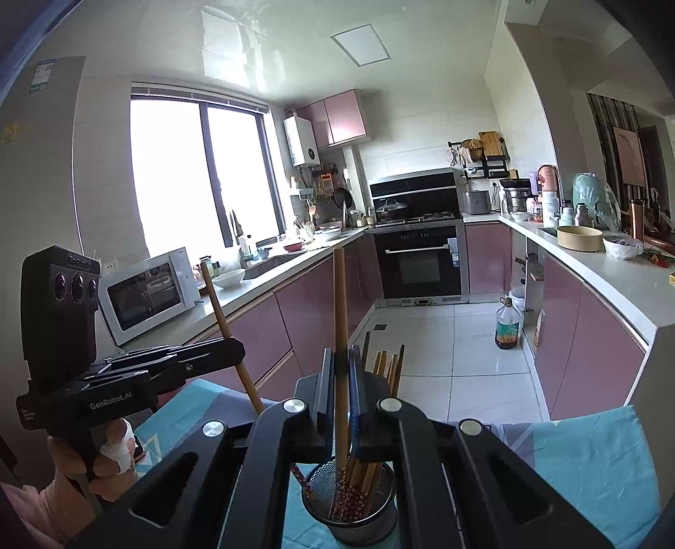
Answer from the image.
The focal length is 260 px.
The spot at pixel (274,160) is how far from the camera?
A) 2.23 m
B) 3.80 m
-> A
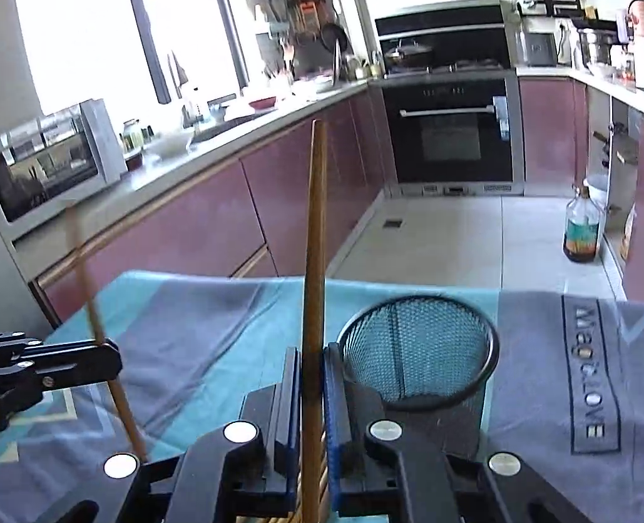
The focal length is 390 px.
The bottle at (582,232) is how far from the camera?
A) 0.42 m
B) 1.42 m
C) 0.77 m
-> B
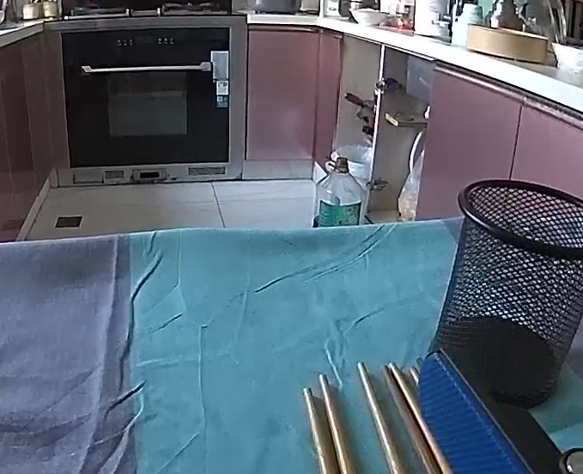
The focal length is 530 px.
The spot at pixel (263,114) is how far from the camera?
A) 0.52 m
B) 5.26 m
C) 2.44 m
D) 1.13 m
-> C
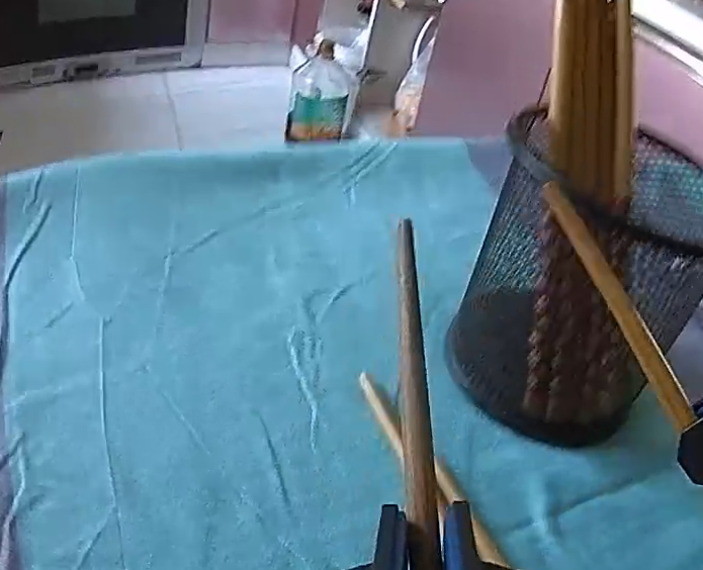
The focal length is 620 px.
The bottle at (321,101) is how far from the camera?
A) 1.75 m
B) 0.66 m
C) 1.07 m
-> A
